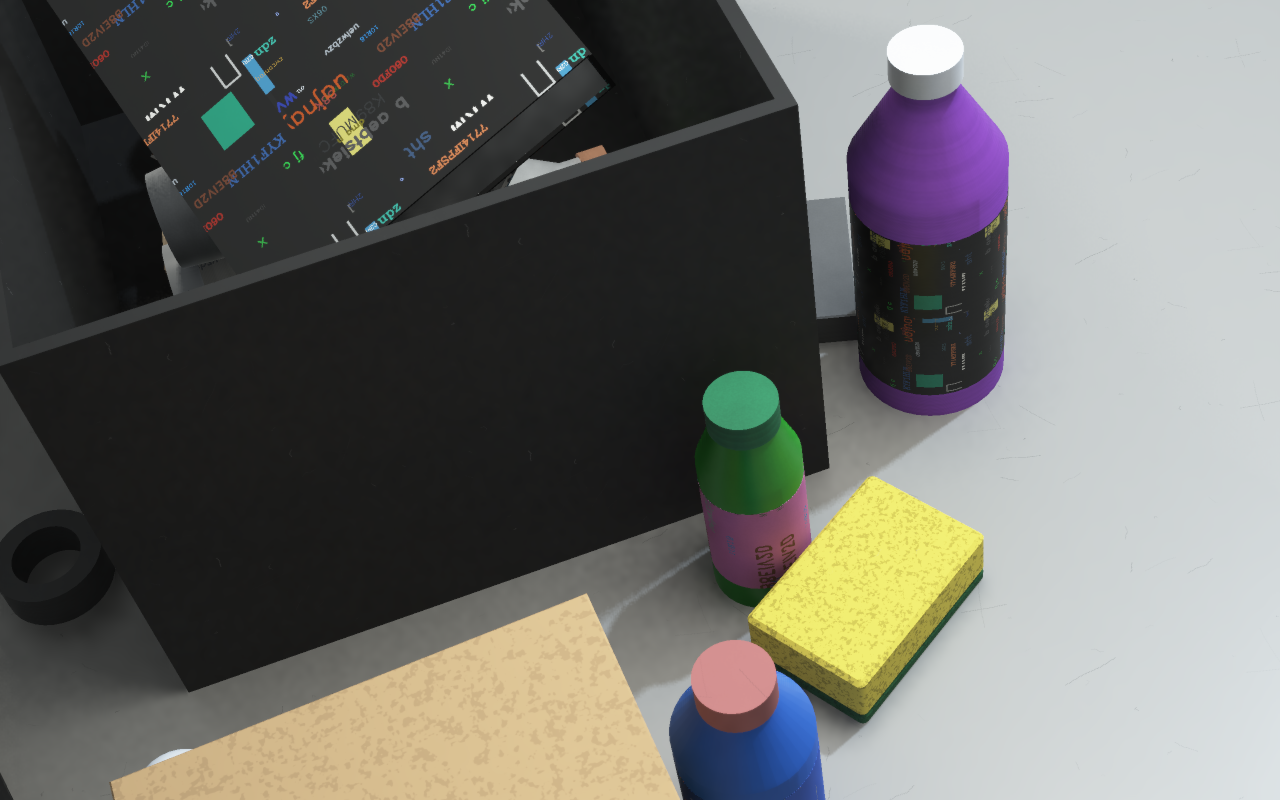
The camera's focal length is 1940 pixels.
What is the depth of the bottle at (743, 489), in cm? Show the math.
Real size ~ 4.2 cm
Endpoints: (701, 496), (804, 480)
Size in pixels = sqrt((804 - 701)**2 + (496 - 480)**2) = 104 px
Depth = focal length * real size / size in pixels = 1940 * 4.2 / 104 = 78.3 cm
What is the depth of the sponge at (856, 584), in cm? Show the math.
Real size ~ 6.3 cm
Endpoints: (808, 546), (929, 642)
Size in pixels = sqrt((929 - 808)**2 + (642 - 546)**2) = 154 px
Depth = focal length * real size / size in pixels = 1940 * 6.3 / 154 = 79.4 cm
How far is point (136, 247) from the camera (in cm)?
102.4
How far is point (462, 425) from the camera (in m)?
0.78
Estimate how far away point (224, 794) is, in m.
0.70
